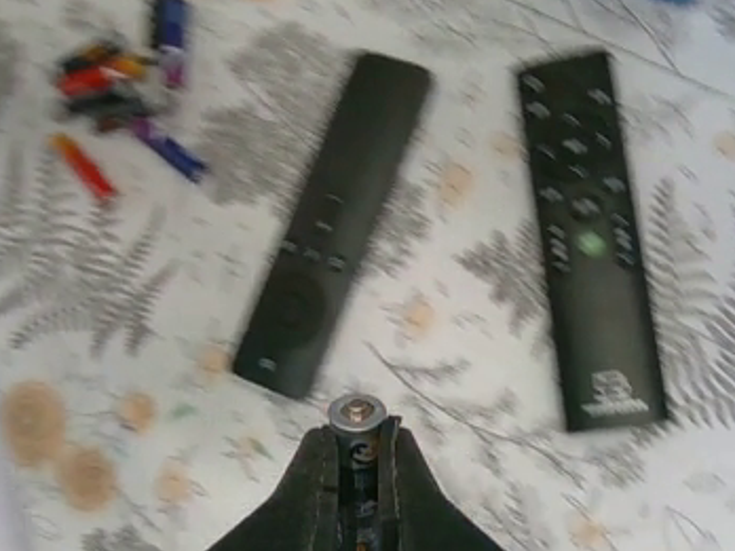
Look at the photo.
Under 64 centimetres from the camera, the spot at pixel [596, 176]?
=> yep
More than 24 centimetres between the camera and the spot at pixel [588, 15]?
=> yep
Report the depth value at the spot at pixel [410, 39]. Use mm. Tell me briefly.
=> The camera sees the spot at pixel [410, 39] at a depth of 372 millimetres.
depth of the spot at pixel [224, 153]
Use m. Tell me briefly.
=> The spot at pixel [224, 153] has a depth from the camera of 0.385 metres.
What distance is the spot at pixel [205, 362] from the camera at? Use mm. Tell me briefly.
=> The spot at pixel [205, 362] sits 368 millimetres from the camera.
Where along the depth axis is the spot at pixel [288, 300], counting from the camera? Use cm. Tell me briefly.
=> The camera is separated from the spot at pixel [288, 300] by 34.9 centimetres.
